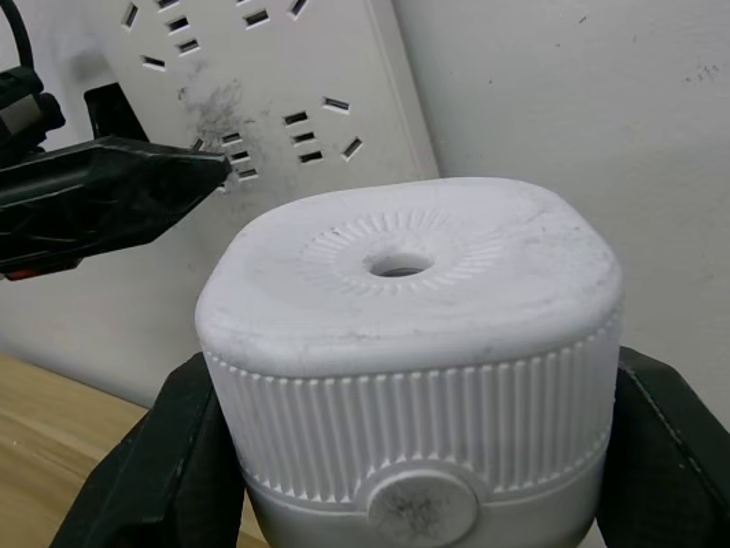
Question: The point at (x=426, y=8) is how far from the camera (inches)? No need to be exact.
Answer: That's 8 inches.

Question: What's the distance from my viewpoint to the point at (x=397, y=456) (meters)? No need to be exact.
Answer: The depth is 0.06 meters.

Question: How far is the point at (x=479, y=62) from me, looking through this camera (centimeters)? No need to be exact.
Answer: Close to 21 centimeters.

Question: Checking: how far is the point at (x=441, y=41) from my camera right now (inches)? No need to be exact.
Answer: It's roughly 8 inches from the lens.

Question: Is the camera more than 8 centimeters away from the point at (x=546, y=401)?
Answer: no

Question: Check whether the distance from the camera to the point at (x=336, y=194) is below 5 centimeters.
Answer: no

